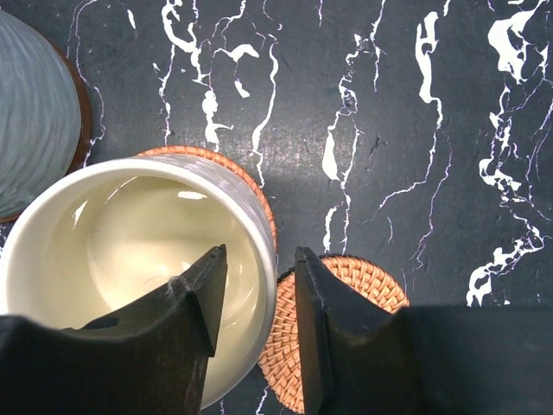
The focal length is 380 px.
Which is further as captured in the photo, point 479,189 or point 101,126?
point 479,189

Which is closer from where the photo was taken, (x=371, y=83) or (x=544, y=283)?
(x=371, y=83)

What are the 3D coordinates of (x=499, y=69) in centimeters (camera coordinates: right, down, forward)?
(13.6, -8.4, 22.6)

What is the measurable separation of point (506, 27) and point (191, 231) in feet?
0.729

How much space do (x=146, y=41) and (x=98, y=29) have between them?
0.025 m

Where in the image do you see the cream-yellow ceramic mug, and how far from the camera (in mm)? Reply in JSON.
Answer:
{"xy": [127, 225], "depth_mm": 194}

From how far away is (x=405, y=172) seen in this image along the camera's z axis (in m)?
0.225

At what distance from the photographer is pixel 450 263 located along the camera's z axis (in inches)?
9.12

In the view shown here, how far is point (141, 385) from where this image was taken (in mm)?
61

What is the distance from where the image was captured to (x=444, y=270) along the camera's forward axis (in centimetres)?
23.2

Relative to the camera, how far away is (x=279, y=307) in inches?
8.54

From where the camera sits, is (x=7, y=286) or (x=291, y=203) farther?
(x=291, y=203)

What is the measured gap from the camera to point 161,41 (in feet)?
0.674

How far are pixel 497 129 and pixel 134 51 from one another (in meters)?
0.218

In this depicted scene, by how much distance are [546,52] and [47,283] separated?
29.3 centimetres

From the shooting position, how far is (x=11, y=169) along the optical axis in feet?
0.490

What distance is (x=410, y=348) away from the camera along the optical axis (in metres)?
0.037

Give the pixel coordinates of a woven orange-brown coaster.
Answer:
(206, 156)

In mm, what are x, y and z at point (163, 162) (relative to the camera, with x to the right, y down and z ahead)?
(-38, -15, 128)
